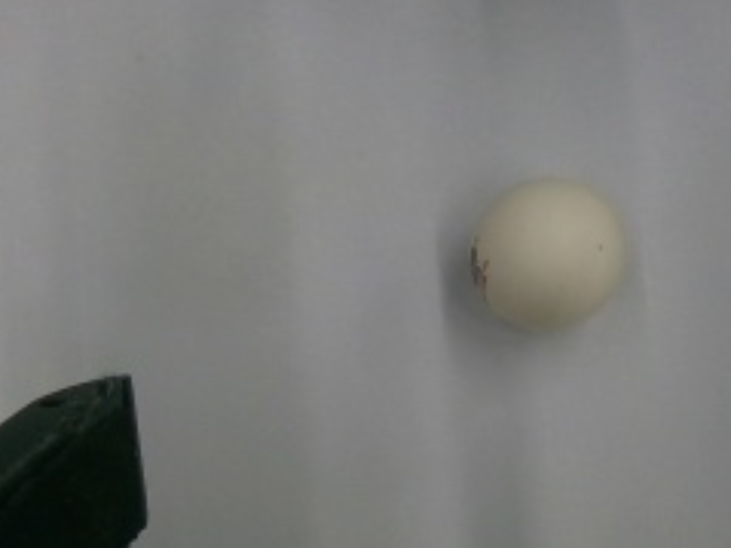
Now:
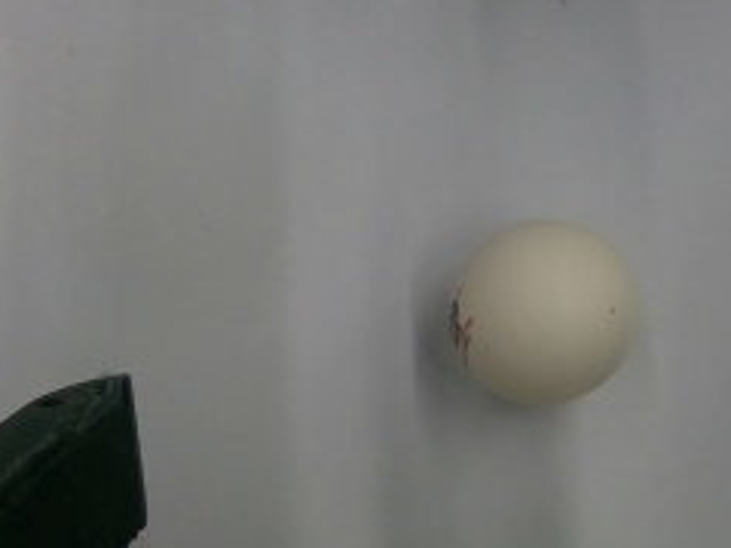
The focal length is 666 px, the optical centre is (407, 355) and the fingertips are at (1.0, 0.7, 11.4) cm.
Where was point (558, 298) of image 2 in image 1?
[556, 240]
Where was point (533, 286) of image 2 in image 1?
[536, 232]
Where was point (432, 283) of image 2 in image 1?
[452, 237]
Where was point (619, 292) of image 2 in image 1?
[610, 235]
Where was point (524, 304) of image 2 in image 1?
[528, 247]
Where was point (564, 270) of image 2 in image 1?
[562, 218]
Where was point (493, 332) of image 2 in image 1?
[504, 271]
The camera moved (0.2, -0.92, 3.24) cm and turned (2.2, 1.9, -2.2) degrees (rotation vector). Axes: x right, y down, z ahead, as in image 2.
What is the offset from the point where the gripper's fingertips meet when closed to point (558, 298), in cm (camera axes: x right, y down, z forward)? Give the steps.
Same point in image 1: (556, 240)
Lens distortion: small
With the camera's turn undone = (556, 240) rotated by (-2.2, -1.9, 2.2) degrees = (536, 272)
Disparity in y = 272 - 298 = -26 px
Pixels from centre = 272 - 355 = -83 px
Depth = (focal length * move down - pixels from centre * move ahead) / disparity = (666 * (-0.92) - (-83) * 3.24) / (-26) = (-612.72 - (-268.92)) / (-26) = -343.8 / (-26) = 13.2 cm
Right of the camera = (x - centre x) * depth / focal length = (558 - 407) * 13.2 / 666 = 3.0 cm
Down from the camera = (y - centre y) * depth / focal length = (298 - 355) * 13.2 / 666 = -1.1 cm
From the fingertips = (right, down, depth) - fingertips = (3.0, -1.1, 13.2) - (1.0, 0.7, 11.4) = (2.0, -1.8, 1.8) cm
Would the fingertips close on that exact spot? no
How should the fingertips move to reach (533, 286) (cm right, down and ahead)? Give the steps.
Same point in image 1: (536, 232)
Lens distortion: small
With the camera's turn undone = (536, 232) rotated by (-2.2, -1.9, 2.2) degrees = (517, 263)
Disparity in y = 263 - 286 = -23 px
Pixels from centre = 263 - 355 = -92 px
Depth = (focal length * move down - pixels from centre * move ahead) / disparity = (666 * (-0.92) - (-92) * 3.24) / (-23) = (-612.72 - (-298.08)) / (-23) = -314.64 / (-23) = 13.7 cm
Right of the camera = (x - centre x) * depth / focal length = (533 - 407) * 13.7 / 666 = 2.6 cm
Down from the camera = (y - centre y) * depth / focal length = (286 - 355) * 13.7 / 666 = -1.4 cm
From the fingertips = (right, down, depth) - fingertips = (2.6, -1.4, 13.7) - (1.0, 0.7, 11.4) = (1.6, -2.1, 2.3) cm
Would the fingertips close on that exact spot? no
